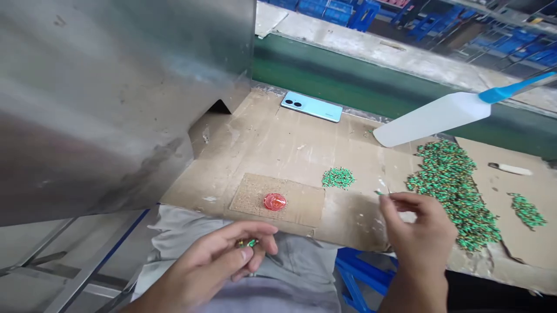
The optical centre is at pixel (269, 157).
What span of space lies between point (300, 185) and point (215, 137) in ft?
0.715

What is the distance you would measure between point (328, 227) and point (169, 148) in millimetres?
301

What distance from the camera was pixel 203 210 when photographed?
22.3 cm

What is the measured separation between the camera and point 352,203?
0.872 ft

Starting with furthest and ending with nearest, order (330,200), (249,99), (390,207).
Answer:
(249,99) → (330,200) → (390,207)

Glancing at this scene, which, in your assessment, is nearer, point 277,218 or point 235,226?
point 235,226

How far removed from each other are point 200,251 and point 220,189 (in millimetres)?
117

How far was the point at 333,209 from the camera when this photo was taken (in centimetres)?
25.4

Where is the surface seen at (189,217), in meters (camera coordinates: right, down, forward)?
(-0.165, 0.162, 0.279)

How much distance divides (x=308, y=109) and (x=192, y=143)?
11.73 inches

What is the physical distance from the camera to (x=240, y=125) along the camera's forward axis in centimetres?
30.7

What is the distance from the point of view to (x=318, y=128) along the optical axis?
33.9 centimetres

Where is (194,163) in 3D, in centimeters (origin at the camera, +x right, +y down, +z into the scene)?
(-14.2, 1.5, 25.6)

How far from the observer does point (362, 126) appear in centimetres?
37.0

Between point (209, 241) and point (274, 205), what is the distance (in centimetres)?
9.9

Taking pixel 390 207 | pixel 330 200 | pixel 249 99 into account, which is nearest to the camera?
pixel 390 207

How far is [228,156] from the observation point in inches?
10.70

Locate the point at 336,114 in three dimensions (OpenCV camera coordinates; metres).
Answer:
(0.178, -0.152, 0.361)

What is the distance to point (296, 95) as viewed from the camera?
14.61 inches

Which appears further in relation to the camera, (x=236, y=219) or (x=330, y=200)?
(x=330, y=200)

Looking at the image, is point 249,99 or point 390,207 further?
point 249,99

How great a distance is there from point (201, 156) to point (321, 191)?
0.250 metres

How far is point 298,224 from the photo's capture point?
0.763 ft
